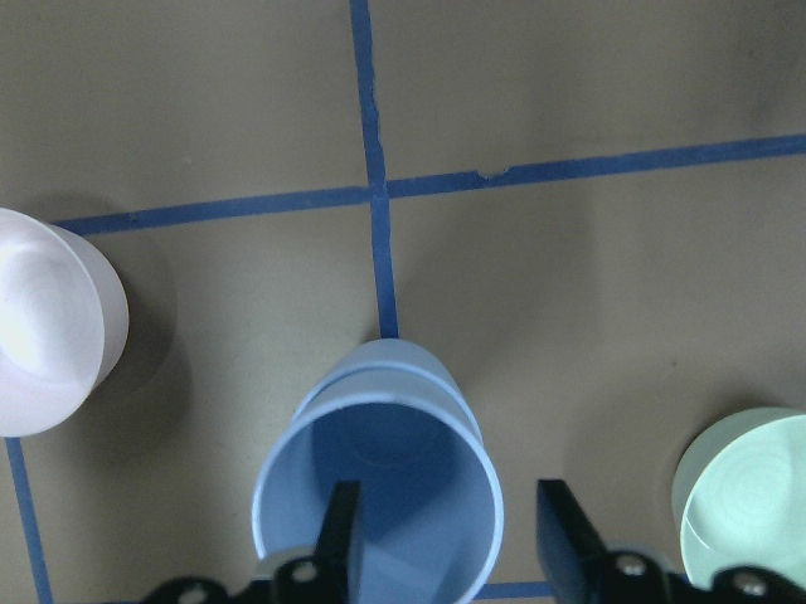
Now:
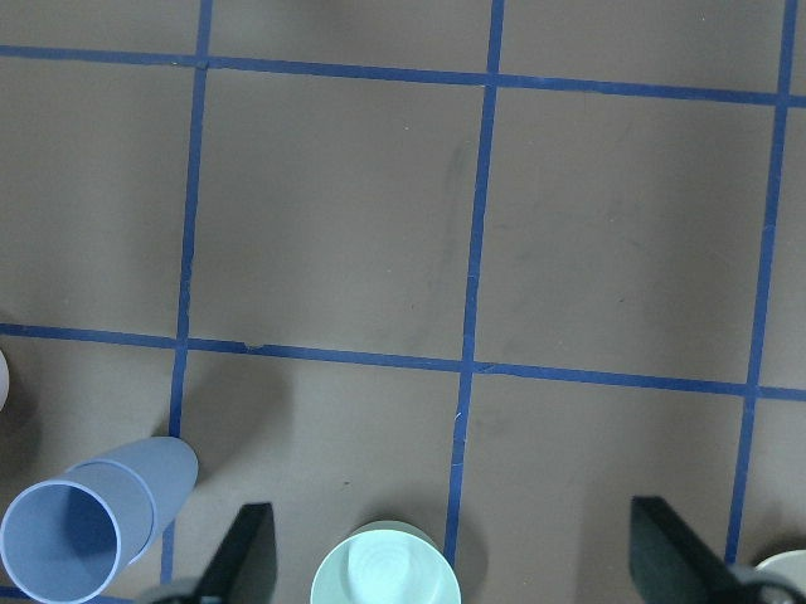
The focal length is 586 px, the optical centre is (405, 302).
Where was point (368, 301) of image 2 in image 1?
[673, 60]
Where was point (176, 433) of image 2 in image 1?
[395, 334]
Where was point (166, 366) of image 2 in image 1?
[360, 233]
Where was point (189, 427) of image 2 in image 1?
[414, 320]
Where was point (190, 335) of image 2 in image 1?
[390, 175]
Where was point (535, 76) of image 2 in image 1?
out of view
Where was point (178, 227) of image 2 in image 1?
[340, 1]
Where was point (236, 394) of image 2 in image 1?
[477, 256]
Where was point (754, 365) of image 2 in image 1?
out of view
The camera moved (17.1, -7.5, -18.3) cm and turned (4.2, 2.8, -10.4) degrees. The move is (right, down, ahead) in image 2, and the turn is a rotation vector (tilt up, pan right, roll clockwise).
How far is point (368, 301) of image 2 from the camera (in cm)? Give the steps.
Match in image 1: (673, 60)
Lens distortion: small
Without the rotation = (673, 60) rotated by (-4.2, -2.8, 10.4) degrees = (667, 160)
Parallax in x = 667 - 368 = 299 px
Pixels from centre = 667 - 405 = 262 px
Depth = (focal length * move right - pixels from centre * move ahead) / parallax = (586 * 17.1 - 262 * (-18.3)) / 299 = (10020.6 - (-4794.6)) / 299 = 14815.2 / 299 = 49.5 cm
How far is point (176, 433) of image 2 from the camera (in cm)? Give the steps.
Match in image 1: (395, 334)
Lens distortion: small
Without the rotation = (395, 334) rotated by (-4.2, -2.8, 10.4) degrees = (357, 372)
Parallax in x = 357 - 176 = 181 px
Pixels from centre = 357 - 405 = -48 px
Depth = (focal length * move right - pixels from centre * move ahead) / parallax = (586 * 17.1 - (-48) * (-18.3)) / 181 = (10020.6 - 878.4) / 181 = 9142.2 / 181 = 50.5 cm
